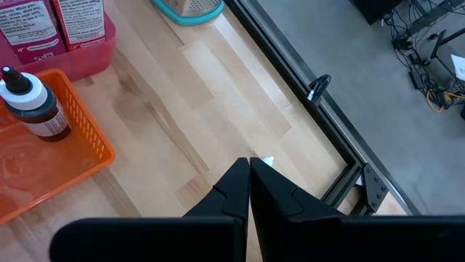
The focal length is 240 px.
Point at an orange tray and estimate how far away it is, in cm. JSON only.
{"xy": [44, 167], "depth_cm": 25.1}
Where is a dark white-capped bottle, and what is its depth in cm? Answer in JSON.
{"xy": [33, 105], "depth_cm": 18.9}
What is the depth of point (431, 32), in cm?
253.8
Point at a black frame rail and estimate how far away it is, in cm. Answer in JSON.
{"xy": [285, 58], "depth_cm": 42.8}
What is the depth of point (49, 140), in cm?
25.0
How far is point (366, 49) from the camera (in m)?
2.161
